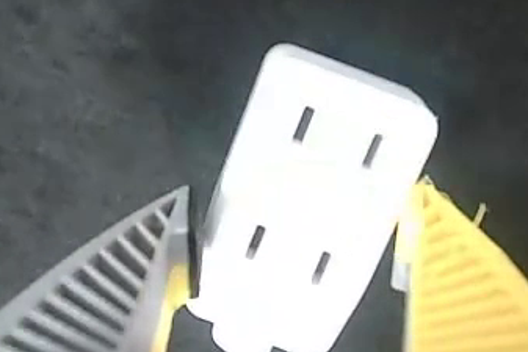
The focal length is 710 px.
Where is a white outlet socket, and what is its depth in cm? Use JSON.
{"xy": [315, 201], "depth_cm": 12.1}
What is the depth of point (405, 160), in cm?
11.9
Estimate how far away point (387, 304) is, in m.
0.15
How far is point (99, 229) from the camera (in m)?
0.15
